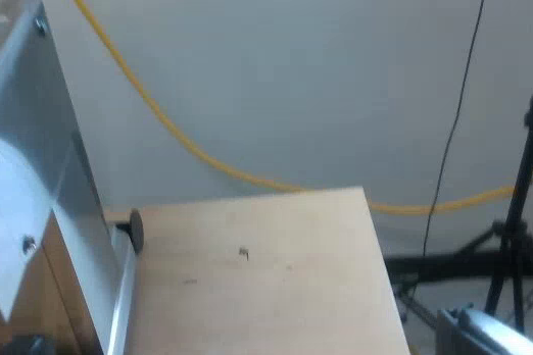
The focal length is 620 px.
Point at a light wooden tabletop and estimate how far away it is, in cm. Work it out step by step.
Location: (255, 324)
Opposite edges: (132, 322), (399, 322)
Apparent span = 399 - 132 = 267 px
True span ≈ 27.7 cm
Distance = focal length × true span / apparent span = 620 × 27.7 / 267 = 64.3 cm
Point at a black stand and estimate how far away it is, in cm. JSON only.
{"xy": [521, 222], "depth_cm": 116.5}
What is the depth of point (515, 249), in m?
1.207
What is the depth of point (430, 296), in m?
1.557
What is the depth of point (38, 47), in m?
0.473
